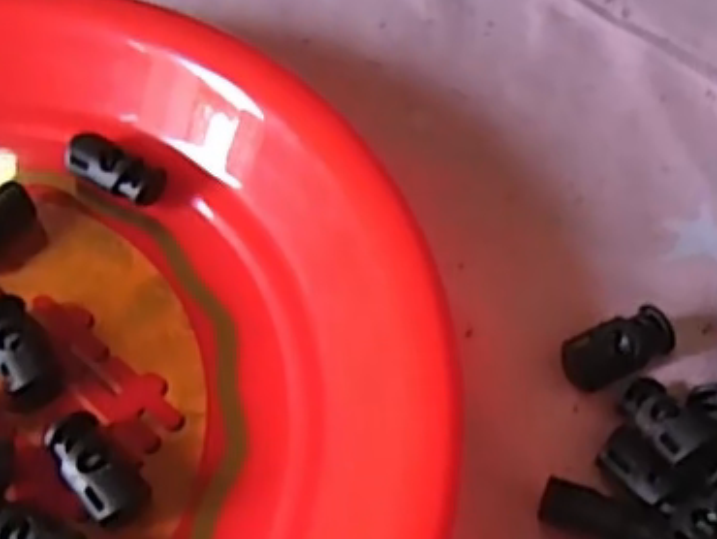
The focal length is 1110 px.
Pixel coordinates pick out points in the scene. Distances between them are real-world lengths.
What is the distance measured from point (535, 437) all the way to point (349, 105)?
0.117 m

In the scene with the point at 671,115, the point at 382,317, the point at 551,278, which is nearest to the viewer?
the point at 382,317

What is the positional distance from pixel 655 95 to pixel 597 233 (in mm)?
55

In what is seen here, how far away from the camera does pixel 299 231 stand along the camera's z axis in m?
0.288

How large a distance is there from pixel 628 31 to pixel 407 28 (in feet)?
0.226

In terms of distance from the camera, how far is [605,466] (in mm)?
263

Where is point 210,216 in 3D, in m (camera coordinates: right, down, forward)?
(-0.040, -0.014, 0.302)

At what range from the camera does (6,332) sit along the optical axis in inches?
10.67

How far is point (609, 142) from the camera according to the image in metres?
0.325

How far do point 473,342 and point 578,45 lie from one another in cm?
11.3

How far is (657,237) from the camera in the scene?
1.006 feet

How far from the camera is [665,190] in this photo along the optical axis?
1.035 ft

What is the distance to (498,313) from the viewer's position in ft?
0.957

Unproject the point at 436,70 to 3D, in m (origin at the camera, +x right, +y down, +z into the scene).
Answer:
(0.024, -0.061, 0.342)

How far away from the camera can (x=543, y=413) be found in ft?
0.906

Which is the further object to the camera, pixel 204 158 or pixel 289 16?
pixel 289 16

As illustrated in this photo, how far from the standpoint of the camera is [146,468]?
0.261 meters

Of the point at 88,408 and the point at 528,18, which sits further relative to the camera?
the point at 528,18

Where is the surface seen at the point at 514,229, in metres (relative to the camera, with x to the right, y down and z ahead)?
(0.043, -0.011, 0.307)

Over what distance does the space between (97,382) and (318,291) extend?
5.9 centimetres

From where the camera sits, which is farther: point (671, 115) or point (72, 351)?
point (671, 115)

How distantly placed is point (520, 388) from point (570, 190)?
6.7 cm

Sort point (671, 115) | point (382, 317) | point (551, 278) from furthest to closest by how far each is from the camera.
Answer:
point (671, 115), point (551, 278), point (382, 317)
